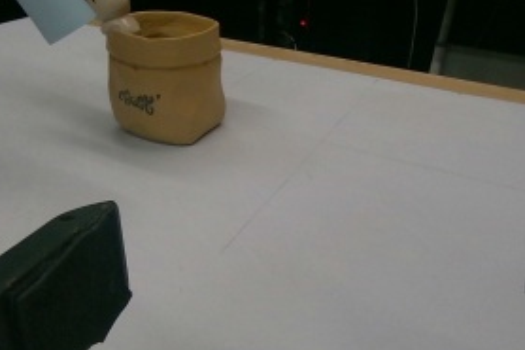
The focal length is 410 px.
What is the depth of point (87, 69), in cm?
42.5
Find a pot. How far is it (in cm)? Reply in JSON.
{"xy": [165, 78], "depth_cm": 26.8}
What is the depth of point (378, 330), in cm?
17.6
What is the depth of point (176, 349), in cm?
16.7
